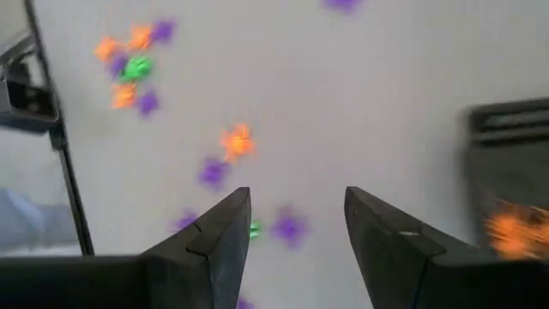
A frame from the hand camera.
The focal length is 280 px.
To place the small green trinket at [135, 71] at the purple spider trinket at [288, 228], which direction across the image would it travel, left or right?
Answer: right
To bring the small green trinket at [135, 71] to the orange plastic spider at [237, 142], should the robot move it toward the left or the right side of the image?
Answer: right
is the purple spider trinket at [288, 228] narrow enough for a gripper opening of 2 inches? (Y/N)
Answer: Y.
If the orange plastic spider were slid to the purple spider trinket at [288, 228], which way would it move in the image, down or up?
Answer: down
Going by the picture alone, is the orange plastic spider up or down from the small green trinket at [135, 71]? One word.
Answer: down
